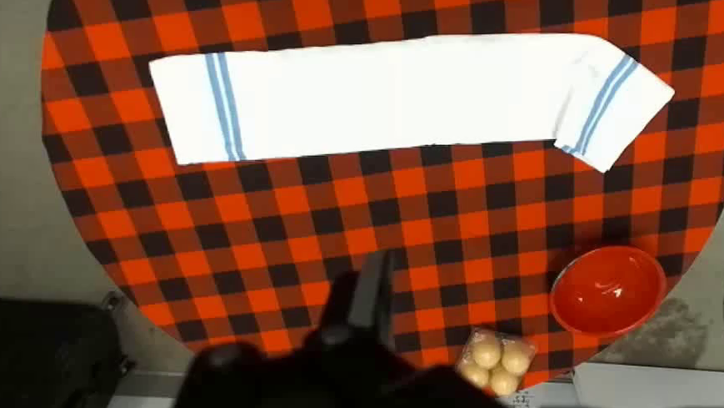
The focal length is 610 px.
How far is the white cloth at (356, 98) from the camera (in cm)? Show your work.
True size ≈ 62.8 cm
Endpoints: (158, 95), (665, 104)
Size in the image = √((665 − 158)² + (104 − 95)²) = 507 px
Distance = focal length × true size ÷ size in the image = 610 × 62.8 ÷ 507 = 75.6 cm
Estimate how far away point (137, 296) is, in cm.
89.2
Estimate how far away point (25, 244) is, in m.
1.662
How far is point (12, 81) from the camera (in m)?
1.450
